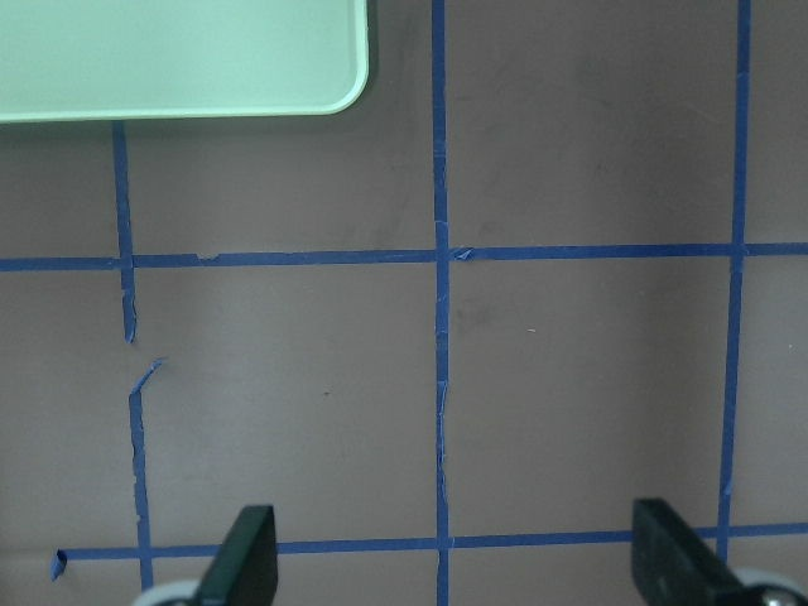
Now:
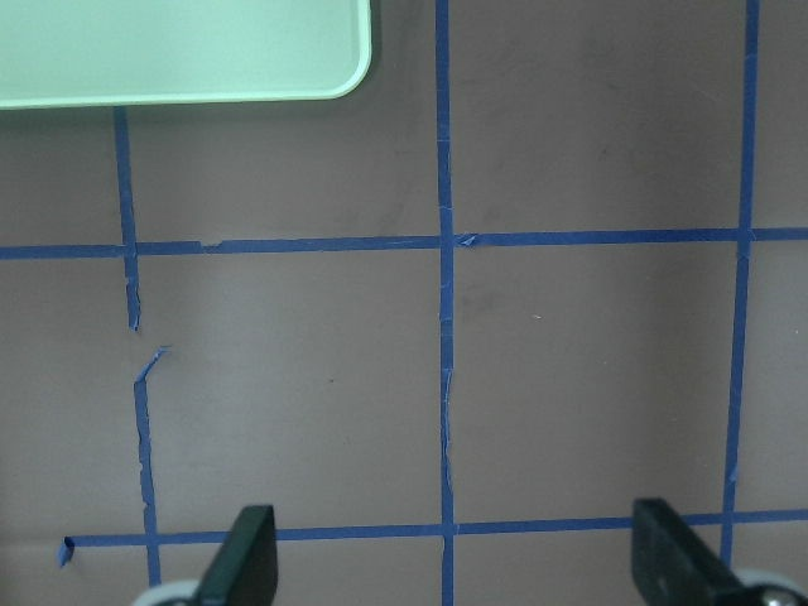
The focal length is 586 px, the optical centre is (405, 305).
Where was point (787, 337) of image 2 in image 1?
[780, 351]
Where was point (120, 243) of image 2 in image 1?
[117, 255]
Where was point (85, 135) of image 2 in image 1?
[83, 148]
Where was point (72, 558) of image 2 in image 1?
[65, 572]
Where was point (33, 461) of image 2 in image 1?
[27, 473]
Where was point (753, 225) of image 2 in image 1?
[745, 240]
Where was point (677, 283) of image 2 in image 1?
[671, 297]
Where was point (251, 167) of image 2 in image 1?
[249, 180]
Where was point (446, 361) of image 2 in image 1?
[441, 374]
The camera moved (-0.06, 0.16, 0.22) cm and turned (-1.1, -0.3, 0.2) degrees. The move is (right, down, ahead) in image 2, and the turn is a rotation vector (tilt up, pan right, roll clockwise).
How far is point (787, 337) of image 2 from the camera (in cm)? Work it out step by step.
Same point in image 1: (780, 351)
Lens distortion: small
Without the rotation = (780, 351) rotated by (1.1, 0.3, -0.2) degrees = (784, 339)
Parallax in x = 784 - 787 = -3 px, too small to triangulate
Estimated depth ≈ 48.4 cm
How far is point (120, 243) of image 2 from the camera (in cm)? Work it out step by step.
Same point in image 1: (117, 255)
Lens distortion: small
Without the rotation = (117, 255) rotated by (1.1, 0.3, -0.2) degrees = (120, 245)
Parallax in y = 245 - 243 = 2 px, too small to triangulate
Estimated depth ≈ 45.3 cm
